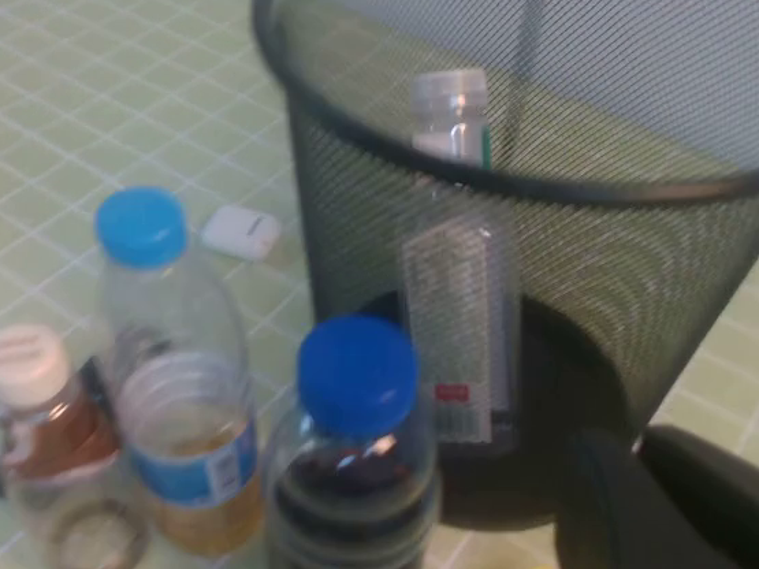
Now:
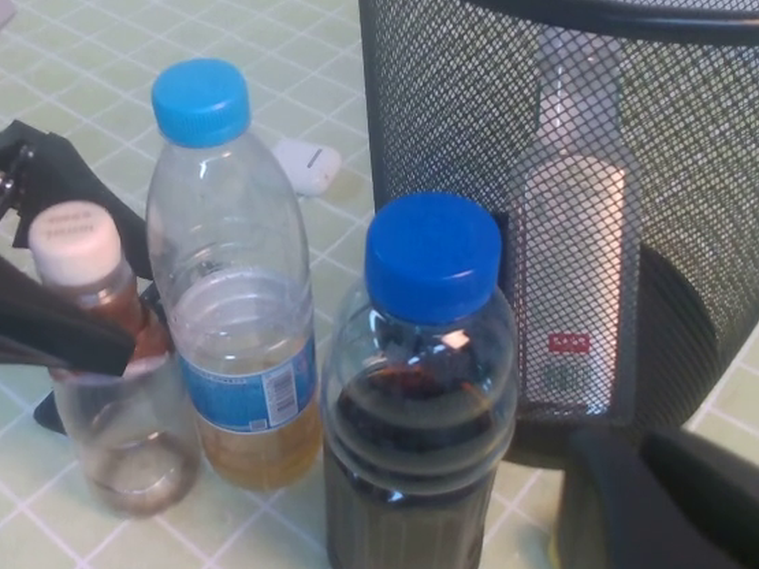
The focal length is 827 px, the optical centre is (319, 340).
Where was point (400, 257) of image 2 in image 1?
[328, 376]
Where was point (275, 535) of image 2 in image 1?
out of view
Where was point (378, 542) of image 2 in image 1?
out of view
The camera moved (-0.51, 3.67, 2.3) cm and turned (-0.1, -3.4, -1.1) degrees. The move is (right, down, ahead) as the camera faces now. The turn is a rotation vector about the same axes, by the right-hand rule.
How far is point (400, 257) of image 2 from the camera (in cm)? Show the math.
Same point in image 1: (328, 376)
Lens distortion: small
With the camera's turn undone = (328, 376) rotated by (0.1, 3.4, 1.1) degrees = (376, 375)
Shift in y = 375 − 257 = 118 px
Pixels from centre = 375 − 340 = 35 px
Depth = (focal length × move down − pixels from centre × move ahead) / shift = (827 × 3.67 − 35 × 2.3) / 118 = (3035.09 − 80.5) / 118 = 2954.59 / 118 = 25.0 cm
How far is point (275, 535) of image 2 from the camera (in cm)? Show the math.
Same point in image 1: out of view, so can't triangulate
Depth by eye ≈ 42.0 cm
